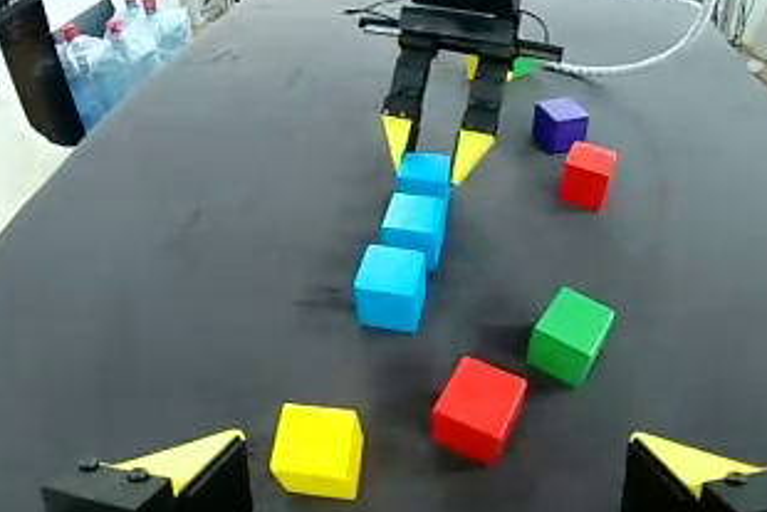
> If columns are counted from the image's right edge, is the green cube at pixel (572, 327)'s column number minus the yellow cube at pixel (320, 439)'s negative or positive?
Negative.
> With only the camera's flash lighting them and equally reflective surfaces, which should I tell someone will look brighter, the yellow cube at pixel (320, 439) or the purple cube at pixel (555, 117)?
The yellow cube.
> To keep a tool well away from the yellow cube at pixel (320, 439), on which side of the red cube at pixel (478, 406) should it wait, right or left in the image?
Right.
> If someone denied that the yellow cube at pixel (320, 439) is farther from the camera than the purple cube at pixel (555, 117), would they be right or wrong?
Right.
> If someone named the wrong side of the blue cube at pixel (392, 278) for the purple cube at pixel (555, 117) from the camera's view, which side would a correction say: left or right?
Right.
> Where would the green cube at pixel (572, 327) land, top or bottom, once the image is given a quarter-turn counterclockwise?
Top.
